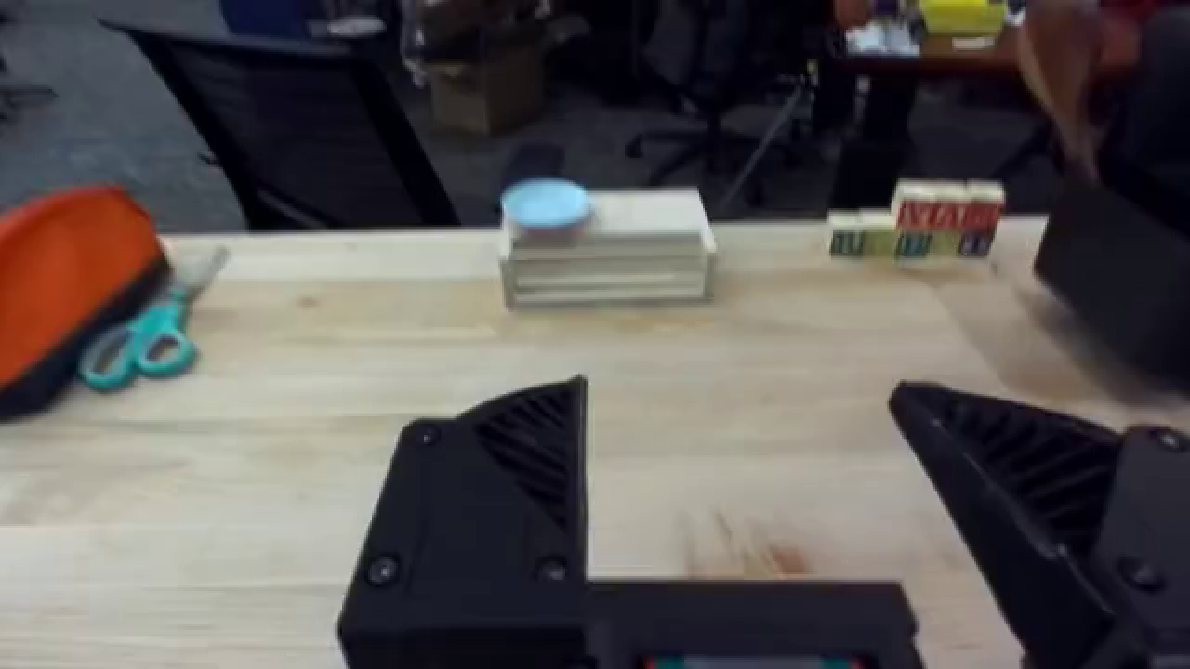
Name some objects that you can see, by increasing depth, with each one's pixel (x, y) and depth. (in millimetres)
- black container: [1116, 249], 471 mm
- teal scissors: [155, 342], 557 mm
- orange and black pouch: [77, 264], 557 mm
- light blue lid: [532, 203], 603 mm
- yellow box: [943, 244], 642 mm
- black mesh chair: [304, 136], 965 mm
- black office chair: [1151, 131], 1325 mm
- black office chair: [739, 51], 2218 mm
- cardboard box: [501, 90], 2982 mm

